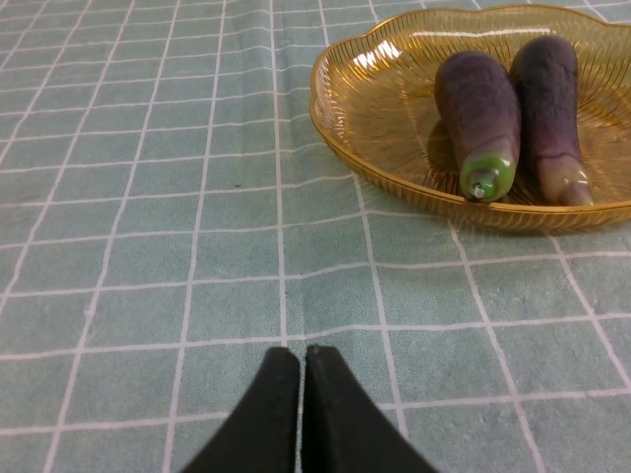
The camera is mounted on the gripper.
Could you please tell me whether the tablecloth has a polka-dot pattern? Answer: No, it has a grid pattern.
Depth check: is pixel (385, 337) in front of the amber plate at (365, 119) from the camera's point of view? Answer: Yep
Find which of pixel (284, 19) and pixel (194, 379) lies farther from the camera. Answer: pixel (284, 19)
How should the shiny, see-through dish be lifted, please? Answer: Gently, keeping it level.
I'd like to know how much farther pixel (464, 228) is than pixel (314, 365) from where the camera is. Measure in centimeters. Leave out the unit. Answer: 22
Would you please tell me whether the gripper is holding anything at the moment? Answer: The gripper is not holding anything.
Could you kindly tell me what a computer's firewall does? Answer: It filters network traffic.
